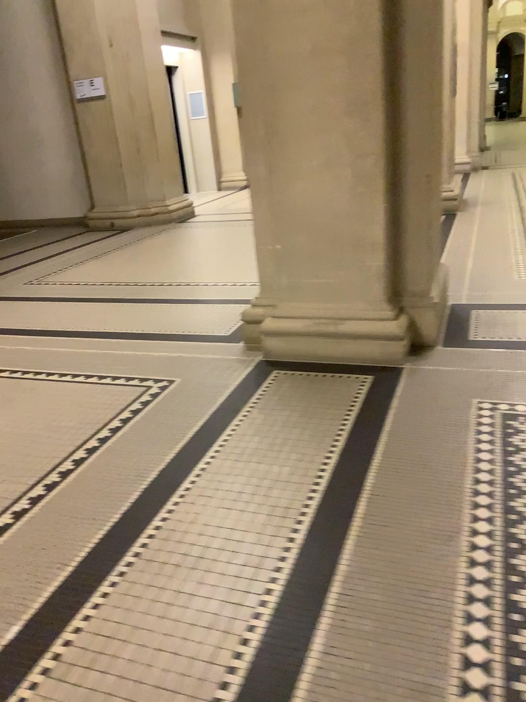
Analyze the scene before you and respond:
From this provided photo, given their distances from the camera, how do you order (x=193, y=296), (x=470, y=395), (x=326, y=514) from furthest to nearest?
(x=193, y=296) > (x=470, y=395) > (x=326, y=514)

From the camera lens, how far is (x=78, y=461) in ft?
7.24

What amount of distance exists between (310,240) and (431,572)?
66.2 inches

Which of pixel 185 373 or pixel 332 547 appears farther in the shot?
pixel 185 373

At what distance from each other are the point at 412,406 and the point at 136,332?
1.87m

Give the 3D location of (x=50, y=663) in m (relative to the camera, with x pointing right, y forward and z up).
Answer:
(-0.49, 1.36, -0.72)

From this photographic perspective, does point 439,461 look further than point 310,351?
No

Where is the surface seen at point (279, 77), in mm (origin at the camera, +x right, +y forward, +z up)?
(73, 2538, 1187)

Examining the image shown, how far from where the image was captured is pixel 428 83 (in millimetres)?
2493

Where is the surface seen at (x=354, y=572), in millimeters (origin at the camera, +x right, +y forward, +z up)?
(237, 1529, -573)

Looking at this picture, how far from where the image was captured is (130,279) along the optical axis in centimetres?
483

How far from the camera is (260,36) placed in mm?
2551

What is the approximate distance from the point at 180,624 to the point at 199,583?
0.14 meters

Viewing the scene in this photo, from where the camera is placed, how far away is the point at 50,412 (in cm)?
264

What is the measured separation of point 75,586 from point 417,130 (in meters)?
2.20

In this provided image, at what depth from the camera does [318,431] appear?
224 cm

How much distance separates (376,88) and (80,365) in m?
2.00

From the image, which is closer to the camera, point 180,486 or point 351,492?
point 351,492

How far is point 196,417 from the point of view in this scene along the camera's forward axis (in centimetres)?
246

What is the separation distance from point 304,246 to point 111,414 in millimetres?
1181

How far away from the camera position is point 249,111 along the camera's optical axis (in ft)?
8.98

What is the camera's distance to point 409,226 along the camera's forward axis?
272cm

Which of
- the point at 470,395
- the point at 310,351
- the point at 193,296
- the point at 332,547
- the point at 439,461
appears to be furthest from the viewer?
the point at 193,296
